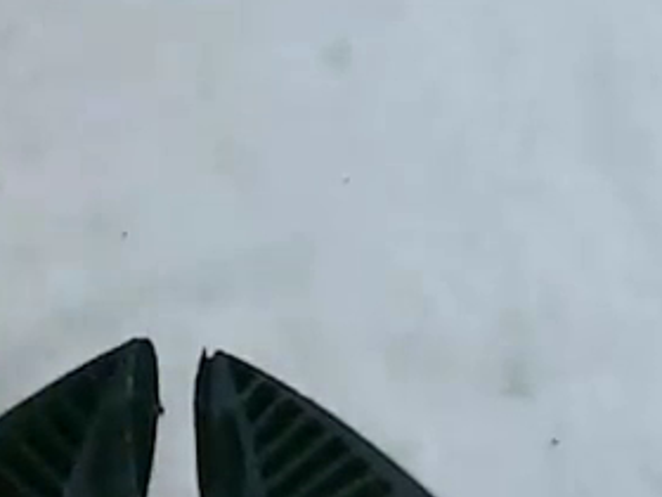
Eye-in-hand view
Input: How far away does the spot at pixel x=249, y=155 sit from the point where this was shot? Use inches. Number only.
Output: 9.1
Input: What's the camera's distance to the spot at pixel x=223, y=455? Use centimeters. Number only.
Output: 12.4
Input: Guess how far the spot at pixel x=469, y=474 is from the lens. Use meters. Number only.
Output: 0.196
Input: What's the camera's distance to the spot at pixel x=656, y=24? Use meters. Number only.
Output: 0.255
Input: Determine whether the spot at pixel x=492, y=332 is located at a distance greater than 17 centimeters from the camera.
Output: yep
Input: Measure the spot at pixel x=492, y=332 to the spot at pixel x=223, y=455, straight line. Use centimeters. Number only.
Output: 9.8
